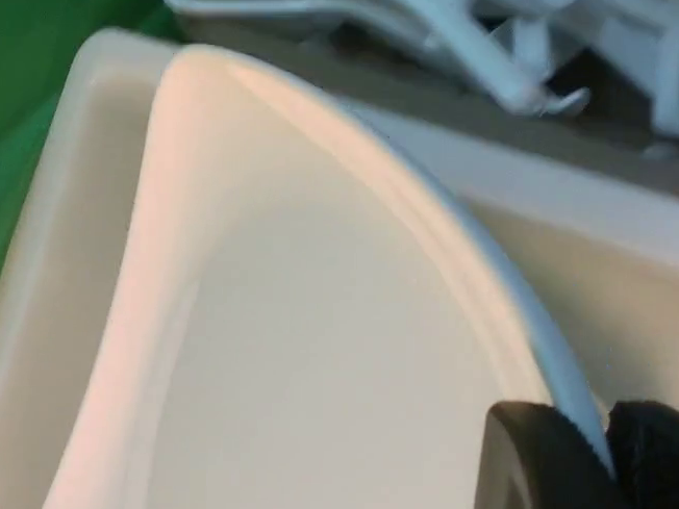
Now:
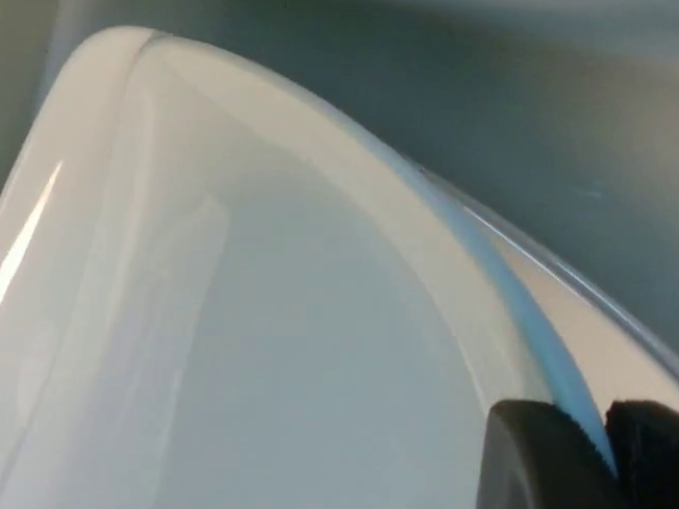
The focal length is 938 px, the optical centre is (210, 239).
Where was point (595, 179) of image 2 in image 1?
[586, 313]
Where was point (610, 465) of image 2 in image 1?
on the gripper
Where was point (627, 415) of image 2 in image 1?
on the gripper
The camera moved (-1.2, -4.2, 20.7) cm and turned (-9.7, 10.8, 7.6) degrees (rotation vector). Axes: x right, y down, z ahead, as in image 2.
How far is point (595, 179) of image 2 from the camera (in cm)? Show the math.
Same point in image 1: (586, 313)
Lens distortion: small
Corrected for the turn = (586, 313) rotated by (9.7, -10.8, -7.6) degrees = (390, 118)
Parallax in x = 390 - 595 = -205 px
Pixels from centre = 390 - 210 = 180 px
Depth = (focal length * move right - pixels from centre * move ahead) / parallax = (938 * (-1.2) - 180 * 20.7) / (-205) = (-1125.6 - 3726) / (-205) = -4851.6 / (-205) = 23.7 cm
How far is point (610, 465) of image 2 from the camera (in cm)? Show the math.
Same point in image 1: it moves with the camera, so can't triangulate
Depth ≈ 10.3 cm
